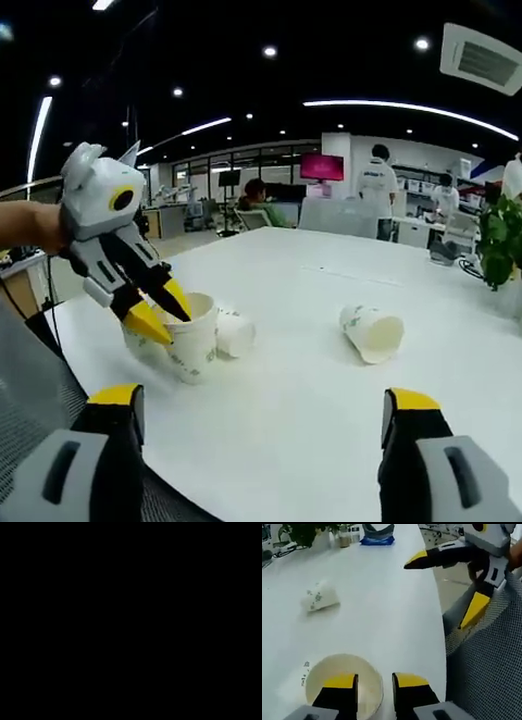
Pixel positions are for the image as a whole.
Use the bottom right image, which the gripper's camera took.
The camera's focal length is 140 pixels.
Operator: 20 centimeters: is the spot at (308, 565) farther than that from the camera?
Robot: yes
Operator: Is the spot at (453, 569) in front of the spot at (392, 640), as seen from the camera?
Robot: no
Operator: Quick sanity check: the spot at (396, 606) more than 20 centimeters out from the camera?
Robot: yes
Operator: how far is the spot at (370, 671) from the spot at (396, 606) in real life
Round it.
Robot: around 22 centimeters
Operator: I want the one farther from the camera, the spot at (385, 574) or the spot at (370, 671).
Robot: the spot at (385, 574)
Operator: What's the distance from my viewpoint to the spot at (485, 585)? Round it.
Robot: around 14 centimeters
